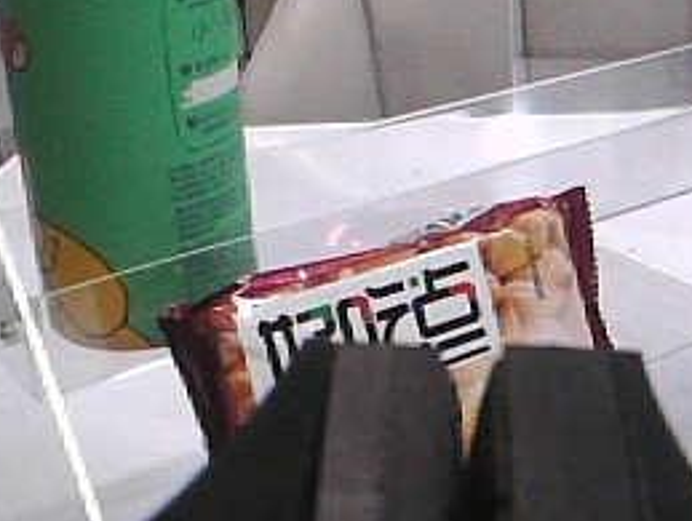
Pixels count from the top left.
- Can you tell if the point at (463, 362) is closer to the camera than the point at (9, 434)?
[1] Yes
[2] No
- 1
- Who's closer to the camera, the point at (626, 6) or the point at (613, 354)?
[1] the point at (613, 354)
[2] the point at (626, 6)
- 1
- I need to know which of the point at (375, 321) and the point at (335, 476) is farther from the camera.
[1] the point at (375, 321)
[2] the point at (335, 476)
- 1
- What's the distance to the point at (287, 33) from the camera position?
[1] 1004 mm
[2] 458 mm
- 1
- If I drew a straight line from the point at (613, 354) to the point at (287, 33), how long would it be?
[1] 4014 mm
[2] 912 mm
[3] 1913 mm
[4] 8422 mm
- 2
